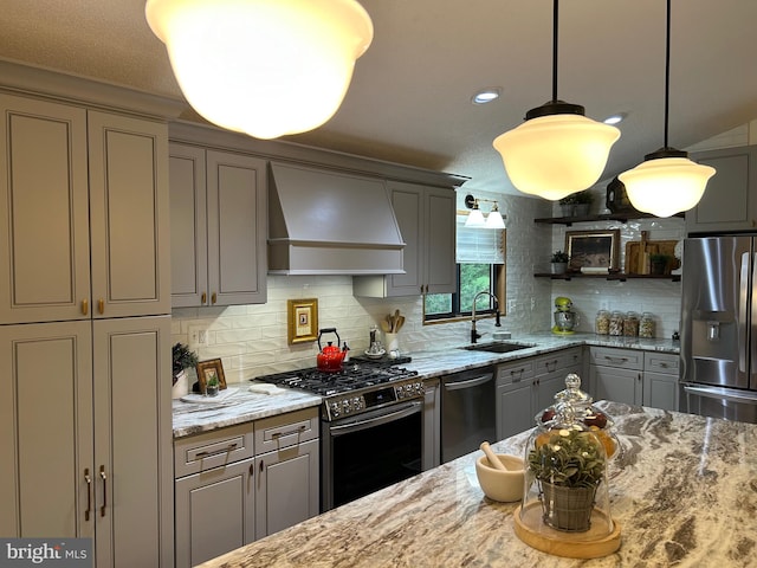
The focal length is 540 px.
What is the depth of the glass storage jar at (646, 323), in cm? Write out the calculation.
Endpoints: (648, 312), (646, 338)
Physical span ≈ 25.1 cm
Span in the image = sqrt((648 - 646)^2 + (338 - 312)^2) = 26 px
Distance from the camera = focal length * physical span / span in the image = 540 * 25.1 / 26 = 521.3 cm
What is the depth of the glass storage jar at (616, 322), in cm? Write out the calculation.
Endpoints: (617, 311), (615, 336)
Physical span ≈ 24.8 cm
Span in the image = sqrt((617 - 615)^2 + (336 - 311)^2) = 25 px
Distance from the camera = focal length * physical span / span in the image = 540 * 24.8 / 25 = 535.7 cm
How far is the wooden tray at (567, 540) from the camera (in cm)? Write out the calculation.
Endpoints: (513, 526), (620, 542)
Physical span ≈ 27.5 cm
Span in the image = sqrt((620 - 513)^2 + (542 - 526)^2) = 108 px
Distance from the camera = focal length * physical span / span in the image = 540 * 27.5 / 108 = 137.5 cm
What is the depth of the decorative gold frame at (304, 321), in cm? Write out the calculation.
Endpoints: (302, 298), (302, 343)
Physical span ≈ 29.5 cm
Span in the image = 343 - 298 = 45 px
Distance from the camera = focal length * physical span / span in the image = 540 * 29.5 / 45 = 354.0 cm
